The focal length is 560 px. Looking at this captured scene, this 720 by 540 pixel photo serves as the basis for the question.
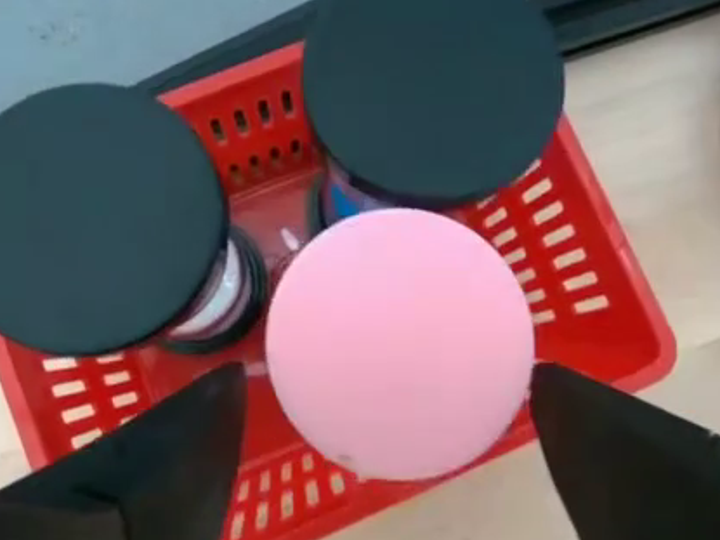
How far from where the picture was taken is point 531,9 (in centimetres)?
10.0

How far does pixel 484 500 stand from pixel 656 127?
14.8cm

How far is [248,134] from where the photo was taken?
0.163m

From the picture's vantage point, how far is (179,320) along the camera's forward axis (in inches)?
3.52

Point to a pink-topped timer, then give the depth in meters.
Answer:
(401, 337), 0.090 meters

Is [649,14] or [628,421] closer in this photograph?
[628,421]

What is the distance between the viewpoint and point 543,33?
10.0 centimetres

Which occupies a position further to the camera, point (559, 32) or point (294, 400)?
point (559, 32)

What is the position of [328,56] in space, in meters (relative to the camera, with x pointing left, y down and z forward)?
(0.005, -0.036, 0.097)

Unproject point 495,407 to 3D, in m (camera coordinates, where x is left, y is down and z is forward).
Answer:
(-0.021, 0.022, 0.089)

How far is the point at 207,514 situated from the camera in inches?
3.24

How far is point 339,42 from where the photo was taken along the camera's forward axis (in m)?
0.097

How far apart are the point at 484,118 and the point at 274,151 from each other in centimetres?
10.0

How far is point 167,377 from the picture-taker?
0.181 m

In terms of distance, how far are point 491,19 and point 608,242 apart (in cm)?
7.0

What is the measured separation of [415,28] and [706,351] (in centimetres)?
16.6

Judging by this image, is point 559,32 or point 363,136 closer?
point 363,136

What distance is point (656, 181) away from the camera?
8.18 inches
